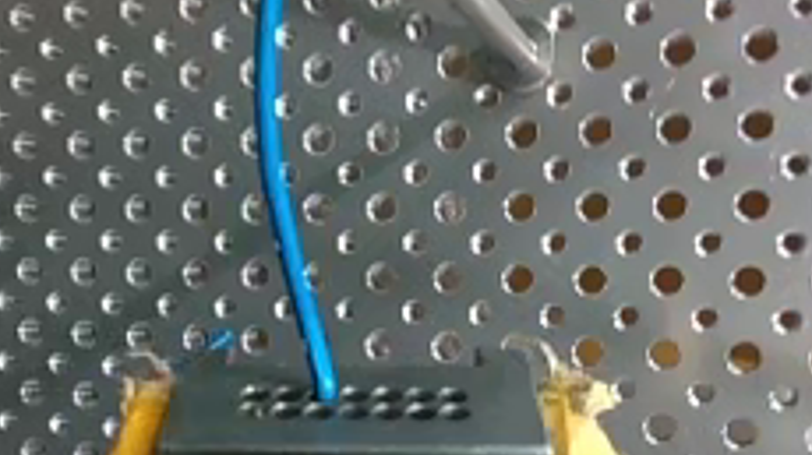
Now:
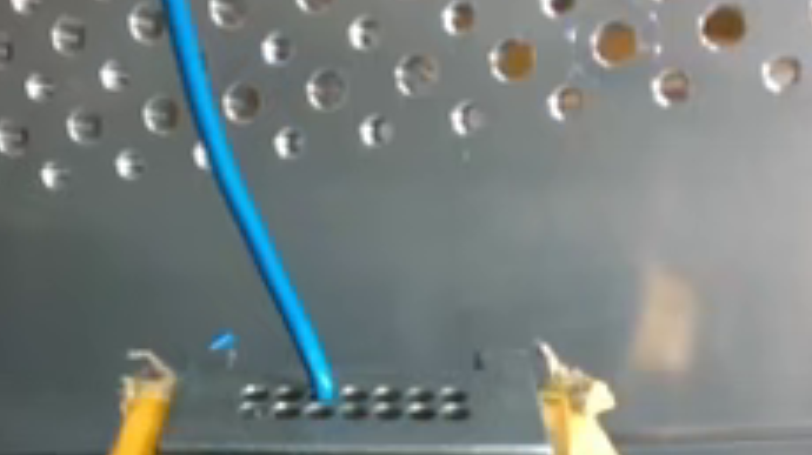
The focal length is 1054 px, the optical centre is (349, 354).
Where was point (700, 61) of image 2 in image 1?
out of view
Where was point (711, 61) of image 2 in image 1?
out of view
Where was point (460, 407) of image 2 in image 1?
on the gripper
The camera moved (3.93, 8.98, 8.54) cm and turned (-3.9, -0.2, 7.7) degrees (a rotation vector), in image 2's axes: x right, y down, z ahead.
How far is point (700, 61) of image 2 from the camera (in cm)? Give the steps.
In image 1: out of view, so can't triangulate
Depth: about 20.4 cm
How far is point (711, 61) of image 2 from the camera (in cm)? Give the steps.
In image 1: out of view, so can't triangulate
Depth: about 20.4 cm
